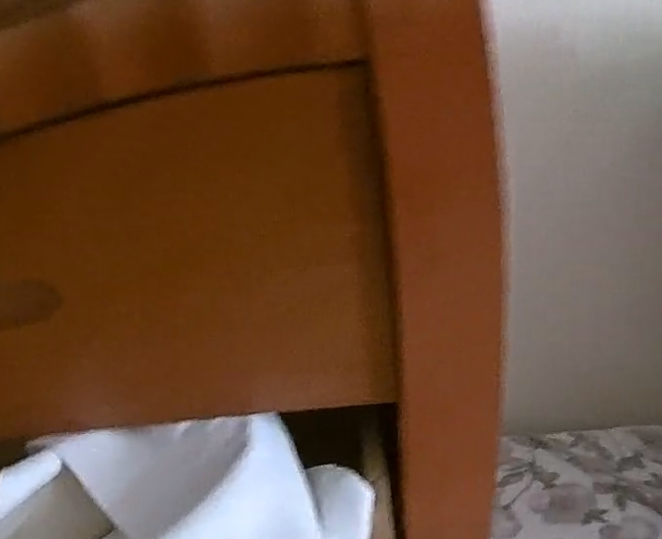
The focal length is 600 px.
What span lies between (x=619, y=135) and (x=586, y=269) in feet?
0.505

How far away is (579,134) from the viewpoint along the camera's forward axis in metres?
0.584

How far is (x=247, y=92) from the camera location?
0.220 meters

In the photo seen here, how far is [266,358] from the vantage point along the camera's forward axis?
0.259 metres

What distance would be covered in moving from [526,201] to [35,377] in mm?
501

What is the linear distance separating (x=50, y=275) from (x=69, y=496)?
108mm

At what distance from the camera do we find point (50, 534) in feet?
0.825

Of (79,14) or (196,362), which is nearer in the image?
(79,14)

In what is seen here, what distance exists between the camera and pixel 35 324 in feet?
0.820

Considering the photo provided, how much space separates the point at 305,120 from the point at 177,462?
0.156m

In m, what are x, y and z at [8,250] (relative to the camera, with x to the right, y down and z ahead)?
(-0.137, -0.016, 0.238)

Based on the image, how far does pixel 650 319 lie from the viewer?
64.2cm

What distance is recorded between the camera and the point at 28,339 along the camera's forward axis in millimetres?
252

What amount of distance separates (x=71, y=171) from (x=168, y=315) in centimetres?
7.4

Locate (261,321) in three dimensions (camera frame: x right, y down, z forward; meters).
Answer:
(-0.029, 0.022, 0.253)

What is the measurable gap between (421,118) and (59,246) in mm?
153

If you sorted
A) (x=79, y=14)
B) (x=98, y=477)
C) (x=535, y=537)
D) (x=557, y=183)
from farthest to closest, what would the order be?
(x=557, y=183)
(x=535, y=537)
(x=98, y=477)
(x=79, y=14)

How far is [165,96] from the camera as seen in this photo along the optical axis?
0.220 metres

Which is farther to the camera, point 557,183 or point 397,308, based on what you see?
point 557,183

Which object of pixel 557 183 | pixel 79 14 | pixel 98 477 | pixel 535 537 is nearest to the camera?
pixel 79 14

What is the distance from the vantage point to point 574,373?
2.171 ft

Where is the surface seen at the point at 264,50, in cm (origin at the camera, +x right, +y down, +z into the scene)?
(-2.1, -8.3, 21.4)

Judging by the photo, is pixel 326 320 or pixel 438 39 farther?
pixel 326 320
